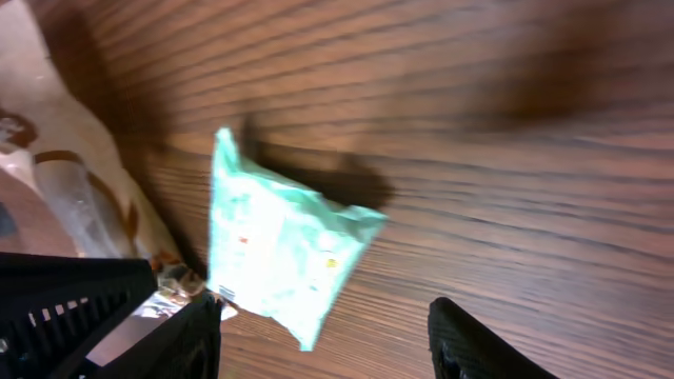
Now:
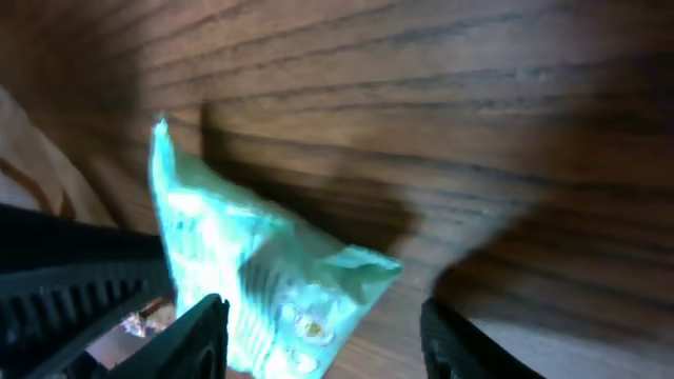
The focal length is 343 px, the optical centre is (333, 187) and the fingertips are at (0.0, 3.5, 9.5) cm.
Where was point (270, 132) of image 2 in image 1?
[294, 143]
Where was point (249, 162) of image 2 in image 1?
[280, 162]
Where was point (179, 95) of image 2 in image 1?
[228, 119]
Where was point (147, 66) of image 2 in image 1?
[206, 98]
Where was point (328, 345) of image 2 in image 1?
[339, 274]
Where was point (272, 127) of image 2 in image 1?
[296, 140]
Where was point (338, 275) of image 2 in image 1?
[345, 224]
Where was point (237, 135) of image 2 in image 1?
[271, 144]
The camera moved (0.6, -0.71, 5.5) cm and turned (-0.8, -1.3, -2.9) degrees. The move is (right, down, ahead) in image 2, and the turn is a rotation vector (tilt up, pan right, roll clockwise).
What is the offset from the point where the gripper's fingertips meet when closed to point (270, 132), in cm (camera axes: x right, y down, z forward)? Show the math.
Match in image 1: (294, 143)
Lens distortion: small
Corrected for the turn = (294, 143) rotated by (0.8, 1.3, 2.9) degrees = (304, 137)
Parallax in x = 304 - 270 = 34 px
Pixels from centre = 304 - 333 = -29 px
Depth = (focal length * move right - pixels from centre * move ahead) / parallax = (343 * 0.6 - (-29) * 5.5) / 34 = (205.8 - (-159.5)) / 34 = 365.3 / 34 = 10.7 cm
Right of the camera = (x - centre x) * depth / focal length = (270 - 333) * 10.7 / 343 = -2.0 cm
Down from the camera = (y - centre y) * depth / focal length = (132 - 187) * 10.7 / 343 = -1.7 cm
From the fingertips = (right, down, depth) - fingertips = (-2.0, -1.7, 10.7) - (0.0, 3.5, 9.5) = (-2.0, -5.2, 1.2) cm
Is that point where the fingertips would close? no
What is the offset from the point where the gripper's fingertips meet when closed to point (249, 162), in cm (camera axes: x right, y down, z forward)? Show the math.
Match in image 1: (280, 162)
Lens distortion: small
Corrected for the turn = (280, 162) rotated by (0.8, 1.3, 2.9) degrees = (289, 155)
Parallax in x = 289 - 249 = 40 px
Pixels from centre = 289 - 333 = -44 px
Depth = (focal length * move right - pixels from centre * move ahead) / parallax = (343 * 0.6 - (-44) * 5.5) / 40 = (205.8 - (-242)) / 40 = 447.8 / 40 = 11.2 cm
Right of the camera = (x - centre x) * depth / focal length = (249 - 333) * 11.2 / 343 = -2.7 cm
Down from the camera = (y - centre y) * depth / focal length = (162 - 187) * 11.2 / 343 = -0.8 cm
From the fingertips = (right, down, depth) - fingertips = (-2.7, -0.8, 11.2) - (0.0, 3.5, 9.5) = (-2.7, -4.3, 1.7) cm
Is that point where the fingertips would close? no
